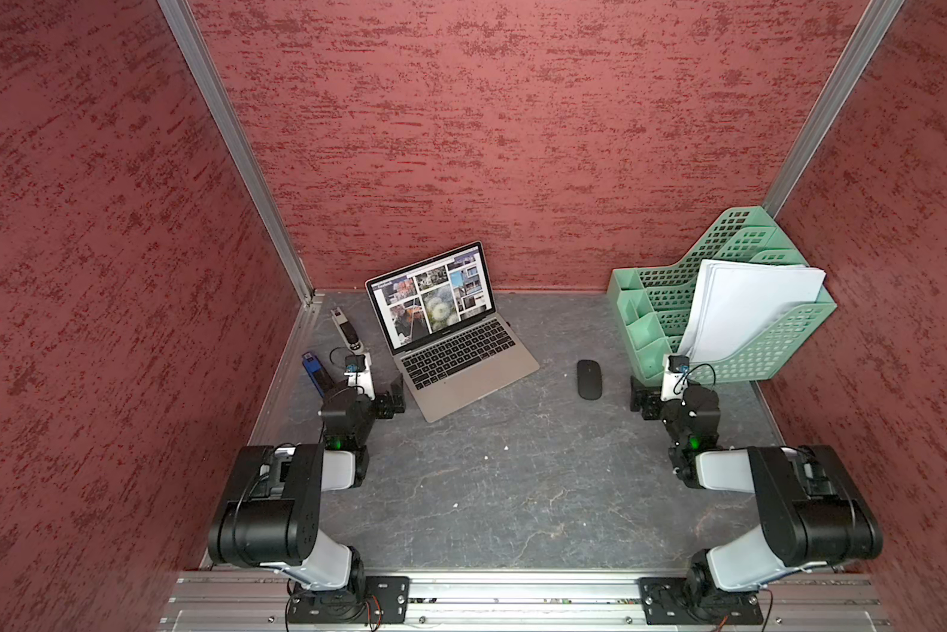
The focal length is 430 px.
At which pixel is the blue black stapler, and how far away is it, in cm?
(316, 372), 101.6 cm
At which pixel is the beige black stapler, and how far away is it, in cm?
(349, 338), 106.4 cm
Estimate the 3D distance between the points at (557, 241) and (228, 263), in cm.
76.1
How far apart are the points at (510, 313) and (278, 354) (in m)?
0.621
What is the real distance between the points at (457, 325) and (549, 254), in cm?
31.4
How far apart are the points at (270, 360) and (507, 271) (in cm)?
66.0
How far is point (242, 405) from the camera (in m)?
0.970
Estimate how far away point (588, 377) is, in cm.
104.3
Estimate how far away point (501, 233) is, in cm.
111.1
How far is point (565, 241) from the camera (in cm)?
113.4
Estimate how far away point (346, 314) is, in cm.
118.1
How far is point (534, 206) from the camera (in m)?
1.046
